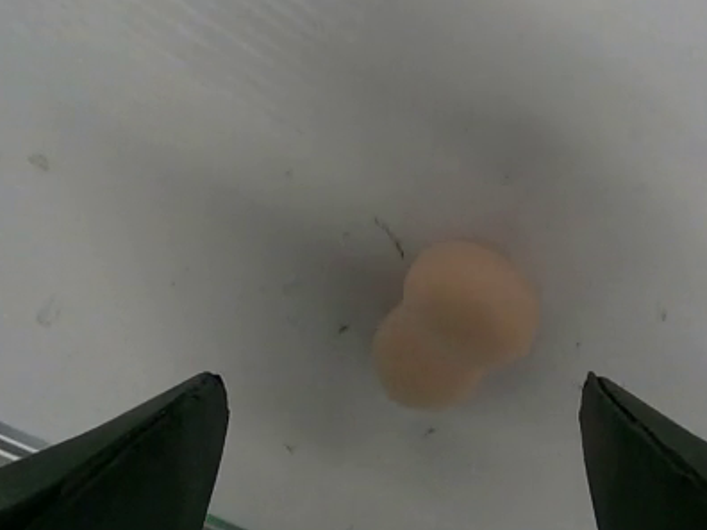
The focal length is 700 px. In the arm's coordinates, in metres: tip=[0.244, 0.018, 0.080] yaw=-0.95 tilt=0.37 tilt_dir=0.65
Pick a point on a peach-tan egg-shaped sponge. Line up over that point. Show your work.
Peach-tan egg-shaped sponge: at (465, 318)
Spot straight below the gripper: (413, 264)
Gap right in the picture ≈ 0.014 m
Gap up in the picture ≈ -0.009 m
Picture right, in the arm's axes = (cos(yaw), sin(yaw)) = (cos(-0.95), sin(-0.95)) = (0.582, -0.813)
Picture up, in the arm's axes = (-sin(yaw), cos(yaw)) = (0.813, 0.582)
Move = gap right · picture right + gap up · picture up = 0.014 · (0.582, -0.813) + (-0.009) · (0.813, 0.582) = (0.001, -0.017) m
Target = tip + move = (0.244, 0.018) + (0.001, -0.017) = (0.245, 0.001) m
Distance to move = √(0.001² + (-0.017)²) = 0.017 m
Already lined up (within 0.02 m)? 0.017 < 0.02, so yes
